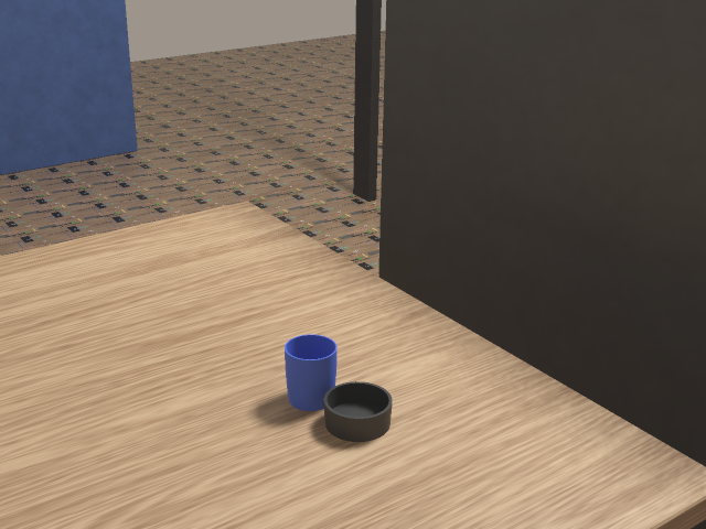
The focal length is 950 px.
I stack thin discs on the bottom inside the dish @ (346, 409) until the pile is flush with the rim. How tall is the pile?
0.022 m
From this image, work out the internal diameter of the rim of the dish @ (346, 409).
0.062 m
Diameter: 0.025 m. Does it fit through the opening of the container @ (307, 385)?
yes
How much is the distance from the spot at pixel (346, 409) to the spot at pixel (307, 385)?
0.049 m
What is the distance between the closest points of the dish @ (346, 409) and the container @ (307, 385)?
0.006 m
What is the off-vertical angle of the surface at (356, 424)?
1°
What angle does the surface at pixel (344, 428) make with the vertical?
3°
